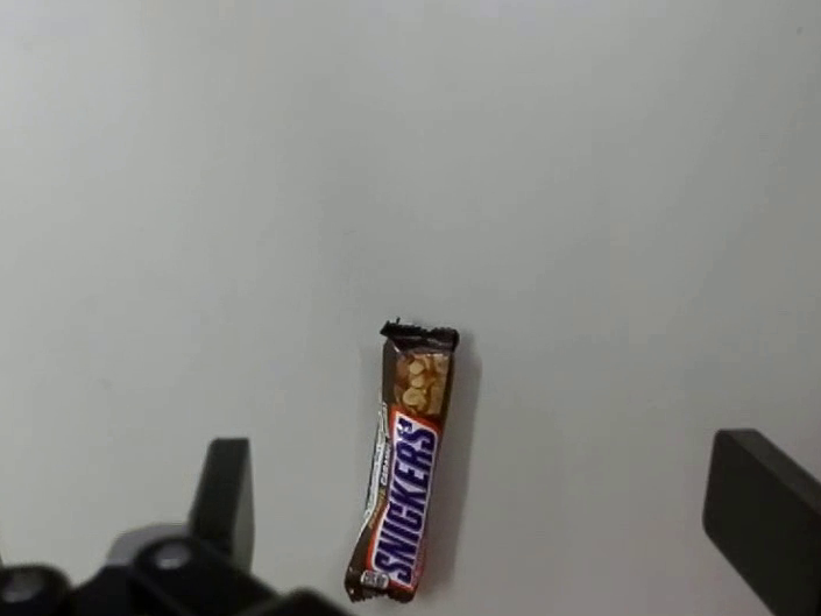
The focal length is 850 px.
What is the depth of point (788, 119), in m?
0.36
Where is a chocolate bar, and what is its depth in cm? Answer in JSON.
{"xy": [387, 563], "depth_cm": 37.8}
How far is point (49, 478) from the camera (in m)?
0.39
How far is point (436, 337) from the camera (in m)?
0.36
